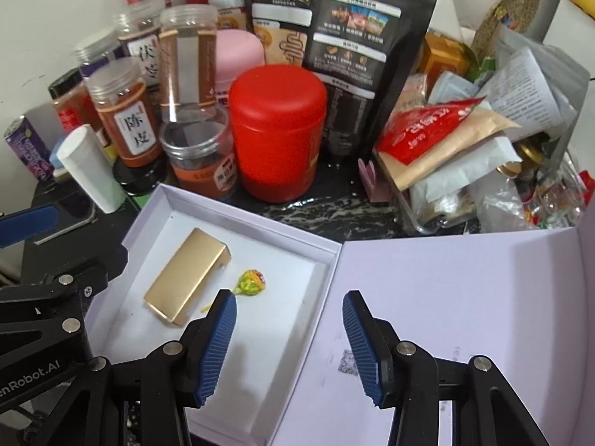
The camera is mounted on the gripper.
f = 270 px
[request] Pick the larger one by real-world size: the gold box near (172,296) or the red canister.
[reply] red canister
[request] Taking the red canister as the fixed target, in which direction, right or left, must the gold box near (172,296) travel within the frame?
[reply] right
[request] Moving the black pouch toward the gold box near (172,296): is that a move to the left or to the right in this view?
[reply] left
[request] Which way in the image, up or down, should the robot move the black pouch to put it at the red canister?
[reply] down
